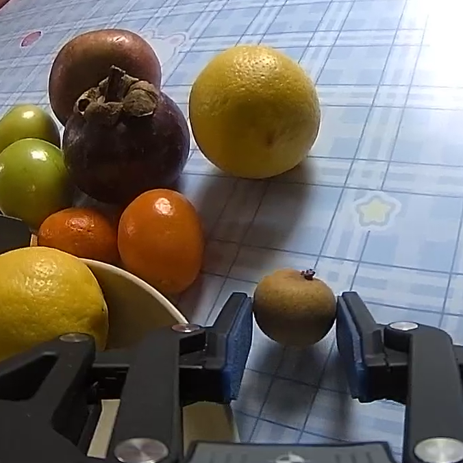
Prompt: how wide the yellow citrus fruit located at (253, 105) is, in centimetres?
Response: 5.3 centimetres

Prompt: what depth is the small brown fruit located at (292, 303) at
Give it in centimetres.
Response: 13.1 centimetres

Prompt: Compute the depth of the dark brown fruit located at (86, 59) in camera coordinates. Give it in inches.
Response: 9.7 inches

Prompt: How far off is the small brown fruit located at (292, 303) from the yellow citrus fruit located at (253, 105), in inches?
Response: 3.4 inches

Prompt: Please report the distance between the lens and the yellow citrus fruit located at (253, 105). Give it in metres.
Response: 0.192 metres

